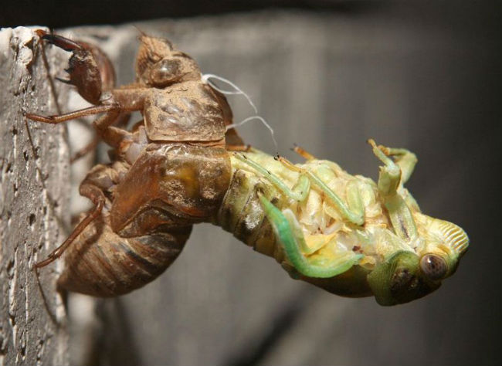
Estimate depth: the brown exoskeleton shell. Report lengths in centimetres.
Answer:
It's roughly 9.1cm from the lens.
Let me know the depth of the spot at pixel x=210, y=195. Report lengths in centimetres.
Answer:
Approximately 9.1cm.
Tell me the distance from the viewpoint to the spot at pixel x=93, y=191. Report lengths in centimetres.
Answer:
That's 9.4cm.
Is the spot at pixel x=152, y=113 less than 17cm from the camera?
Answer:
Yes.
